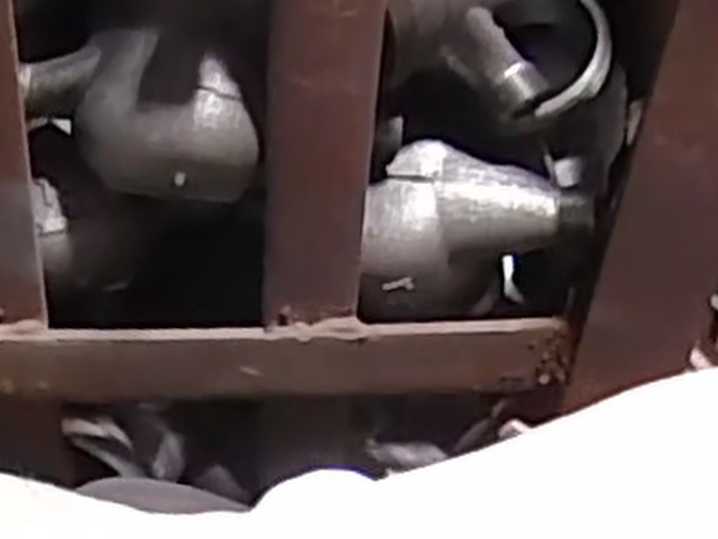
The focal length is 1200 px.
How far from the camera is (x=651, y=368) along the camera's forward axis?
1.795ft

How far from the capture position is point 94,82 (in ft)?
1.47

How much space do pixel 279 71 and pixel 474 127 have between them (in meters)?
0.11

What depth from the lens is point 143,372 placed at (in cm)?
51.8

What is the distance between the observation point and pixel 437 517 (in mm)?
318

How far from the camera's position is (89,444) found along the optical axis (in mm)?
560

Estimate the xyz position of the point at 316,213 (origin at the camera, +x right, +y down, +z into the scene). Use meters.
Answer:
(-0.017, -0.023, 0.481)

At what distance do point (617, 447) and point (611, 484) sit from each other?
14 millimetres

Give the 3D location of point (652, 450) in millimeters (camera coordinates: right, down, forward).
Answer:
(83, 52, 360)

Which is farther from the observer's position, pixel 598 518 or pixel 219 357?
pixel 219 357

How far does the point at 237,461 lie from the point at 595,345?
0.21 m

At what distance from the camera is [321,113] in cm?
44.8

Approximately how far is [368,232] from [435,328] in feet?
0.17

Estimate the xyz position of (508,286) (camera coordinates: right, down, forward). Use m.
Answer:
(0.066, 0.008, 0.559)

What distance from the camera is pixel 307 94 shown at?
1.445 feet

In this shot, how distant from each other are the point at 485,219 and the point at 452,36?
0.247 ft

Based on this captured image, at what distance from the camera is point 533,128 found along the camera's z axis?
0.52 m

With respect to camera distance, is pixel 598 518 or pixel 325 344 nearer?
pixel 598 518

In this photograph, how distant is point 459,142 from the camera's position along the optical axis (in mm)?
513

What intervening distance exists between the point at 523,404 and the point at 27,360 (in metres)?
0.22
